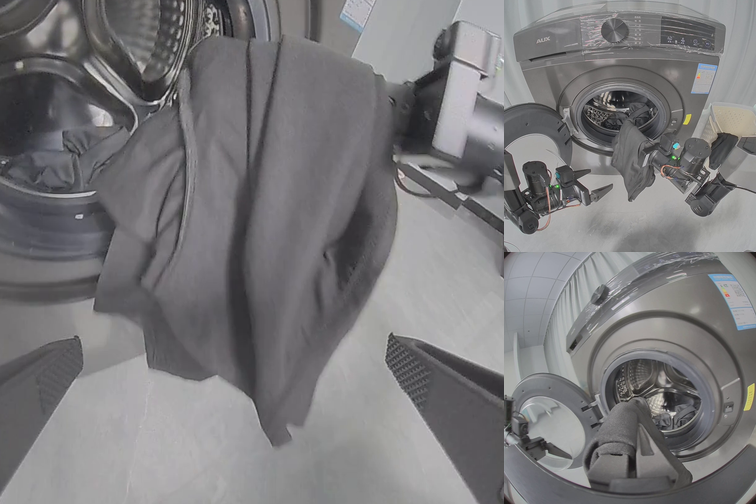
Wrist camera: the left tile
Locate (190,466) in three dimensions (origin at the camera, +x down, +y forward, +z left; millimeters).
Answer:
(340, 473, 89)

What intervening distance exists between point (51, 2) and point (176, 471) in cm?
70.8

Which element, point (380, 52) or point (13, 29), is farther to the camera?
point (380, 52)

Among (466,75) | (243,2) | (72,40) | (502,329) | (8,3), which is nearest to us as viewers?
(466,75)

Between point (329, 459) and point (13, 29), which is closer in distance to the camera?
point (13, 29)

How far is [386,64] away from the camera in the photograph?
4.985ft

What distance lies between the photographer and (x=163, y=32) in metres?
0.464

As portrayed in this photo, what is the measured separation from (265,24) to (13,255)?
1.073 feet

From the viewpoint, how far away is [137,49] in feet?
1.523

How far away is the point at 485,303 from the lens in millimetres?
1262

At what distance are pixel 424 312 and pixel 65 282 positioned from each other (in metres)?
1.064

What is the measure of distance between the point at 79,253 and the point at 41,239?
4.6 cm

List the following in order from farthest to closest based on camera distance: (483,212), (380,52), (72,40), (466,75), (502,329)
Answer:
(483,212) → (380,52) → (502,329) → (72,40) → (466,75)

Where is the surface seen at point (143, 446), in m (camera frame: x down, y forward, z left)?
(0.309, 0.464, 0.159)

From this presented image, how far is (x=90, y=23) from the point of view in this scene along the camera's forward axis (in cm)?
36.1

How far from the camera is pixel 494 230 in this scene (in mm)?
2253

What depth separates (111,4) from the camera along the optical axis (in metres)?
0.372

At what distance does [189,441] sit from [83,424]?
0.547 feet

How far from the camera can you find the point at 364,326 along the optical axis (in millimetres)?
881

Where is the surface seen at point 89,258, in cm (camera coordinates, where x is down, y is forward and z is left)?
(1.2, 33.1, 17.6)

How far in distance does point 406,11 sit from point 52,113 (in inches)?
70.32

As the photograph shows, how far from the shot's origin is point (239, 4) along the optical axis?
23.6cm

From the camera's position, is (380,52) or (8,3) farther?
(380,52)
